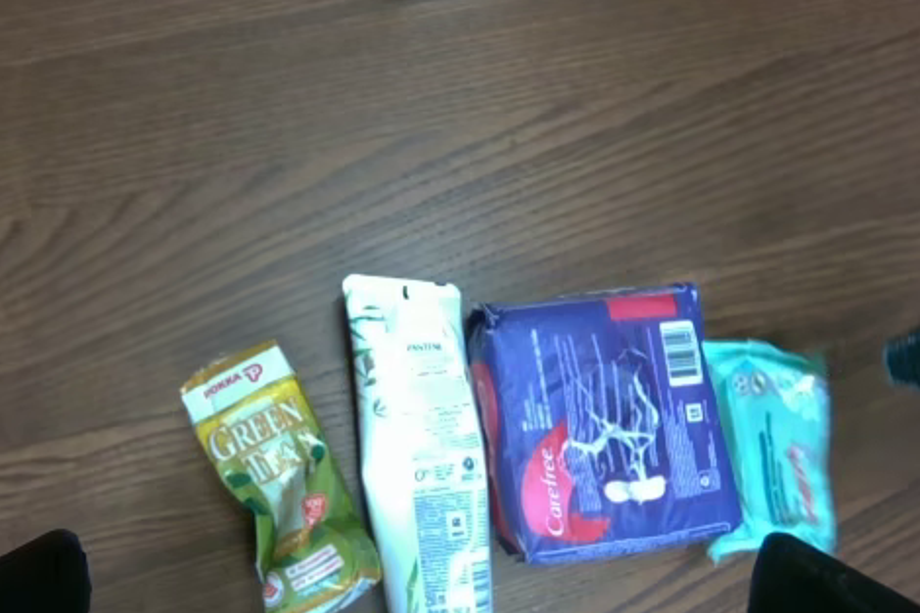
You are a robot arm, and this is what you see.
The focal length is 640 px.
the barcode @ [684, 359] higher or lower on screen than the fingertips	Higher.
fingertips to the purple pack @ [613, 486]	24 centimeters.
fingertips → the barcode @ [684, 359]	27 centimeters.
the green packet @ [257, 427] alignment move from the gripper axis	7 centimeters left, then 10 centimeters down.
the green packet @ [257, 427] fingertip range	22 centimeters.
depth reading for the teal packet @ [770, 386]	35 centimeters.
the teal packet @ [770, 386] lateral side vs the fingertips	Right.
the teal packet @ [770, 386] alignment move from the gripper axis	20 centimeters right, then 10 centimeters down.
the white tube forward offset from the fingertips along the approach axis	19 centimeters.
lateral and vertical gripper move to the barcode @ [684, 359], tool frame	14 centimeters right, then 8 centimeters down.
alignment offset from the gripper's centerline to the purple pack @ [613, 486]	10 centimeters right, then 13 centimeters down.
